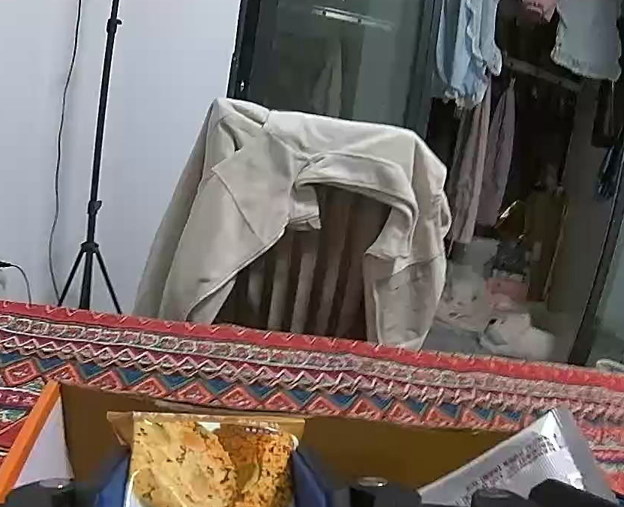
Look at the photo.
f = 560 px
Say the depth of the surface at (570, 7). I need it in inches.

About 100.2 in.

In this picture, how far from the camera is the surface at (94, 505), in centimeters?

About 9.2 cm.

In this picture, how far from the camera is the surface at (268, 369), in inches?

About 19.5 in.

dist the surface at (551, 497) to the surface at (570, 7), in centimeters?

About 306.0 cm.

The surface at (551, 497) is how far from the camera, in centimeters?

About 16.2 cm.

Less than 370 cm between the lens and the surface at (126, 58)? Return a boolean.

True

